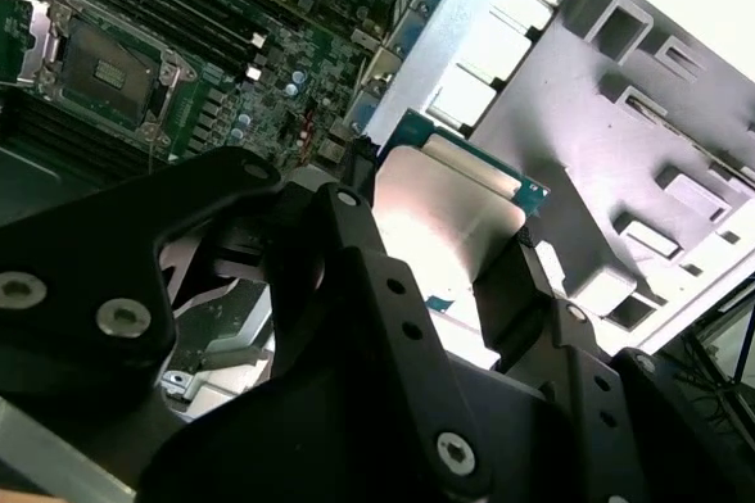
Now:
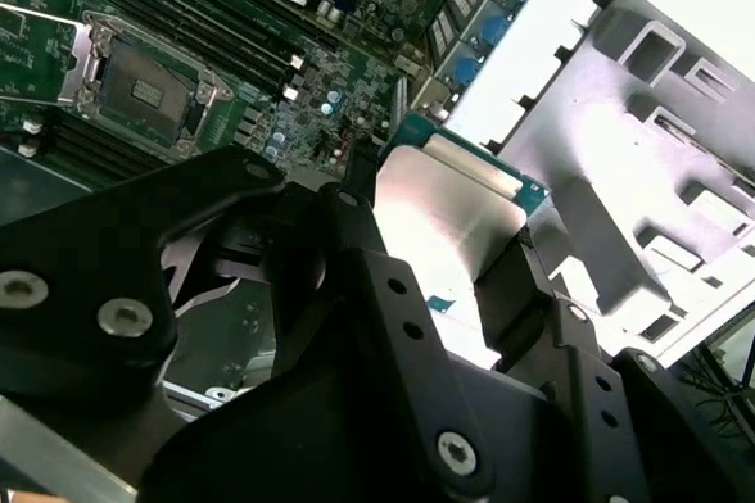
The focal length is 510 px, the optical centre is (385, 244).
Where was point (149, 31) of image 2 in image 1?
[109, 10]
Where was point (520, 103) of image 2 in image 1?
[491, 85]
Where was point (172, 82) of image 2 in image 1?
[134, 63]
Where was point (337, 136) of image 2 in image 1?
[303, 118]
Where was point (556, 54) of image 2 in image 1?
[527, 34]
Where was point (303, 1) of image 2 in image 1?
out of view
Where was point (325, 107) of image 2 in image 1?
[290, 87]
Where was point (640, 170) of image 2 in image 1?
[614, 153]
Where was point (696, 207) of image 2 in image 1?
[672, 191]
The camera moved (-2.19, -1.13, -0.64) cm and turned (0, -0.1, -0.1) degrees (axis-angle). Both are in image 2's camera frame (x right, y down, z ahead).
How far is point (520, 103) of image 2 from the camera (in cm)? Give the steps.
Same point in image 1: (491, 85)
Lens distortion: small
Without the rotation = (491, 85) rotated by (0, 0.1, 0.1) degrees = (492, 85)
Parallax in x = 492 - 520 = -28 px
Pixels from centre = 492 - 385 = 107 px
Depth = (focal length * move right - pixels from centre * move ahead) / parallax = (510 * (-2.19) - 107 * (-0.64)) / (-28) = (-1116.9 - (-68.48)) / (-28) = -1048.42 / (-28) = 37.4 cm
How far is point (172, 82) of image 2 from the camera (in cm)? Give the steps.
Same point in image 1: (134, 63)
Lens distortion: small
Without the rotation = (134, 63) rotated by (0, 0.1, 0.1) degrees = (135, 63)
Parallax in x = 135 - 172 = -37 px
Pixels from centre = 135 - 385 = -250 px
Depth = (focal length * move right - pixels from centre * move ahead) / parallax = (510 * (-2.19) - (-250) * (-0.64)) / (-37) = (-1116.9 - 160) / (-37) = -1276.9 / (-37) = 34.5 cm
